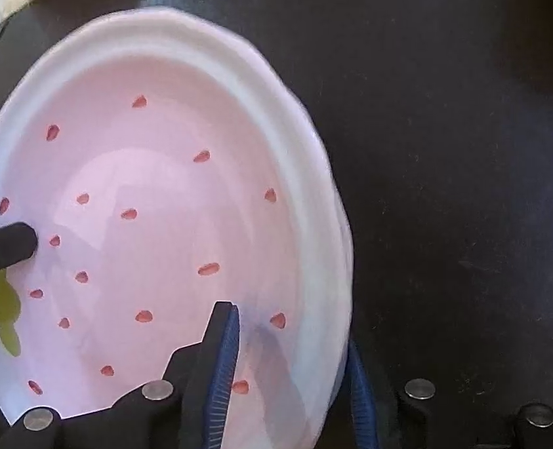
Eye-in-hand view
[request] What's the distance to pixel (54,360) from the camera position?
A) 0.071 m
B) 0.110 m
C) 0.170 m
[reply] C
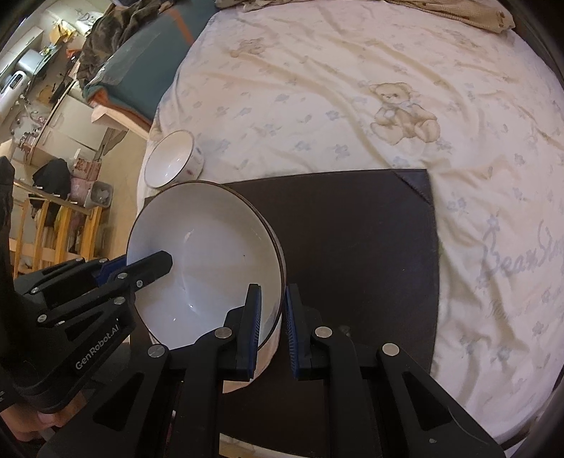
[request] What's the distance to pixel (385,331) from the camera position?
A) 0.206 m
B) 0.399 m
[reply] A
